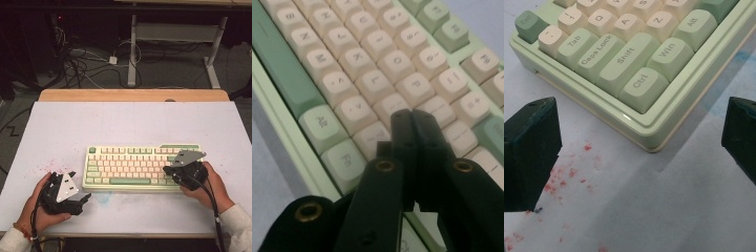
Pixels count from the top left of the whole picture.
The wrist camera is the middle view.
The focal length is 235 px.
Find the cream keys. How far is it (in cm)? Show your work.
Pixel: (395, 109)
Edges: (380, 118), (404, 100)
Size in pixels = sqrt((404 - 380)^2 + (118 - 100)^2) = 30 px
Actual size: about 1.7 cm
Distance from the camera = focal length * actual size / size in pixels = 235 * 1.7 / 30 = 13.3 cm
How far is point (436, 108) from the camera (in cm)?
12.9
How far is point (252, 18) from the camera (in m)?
0.140
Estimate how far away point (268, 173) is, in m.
0.129
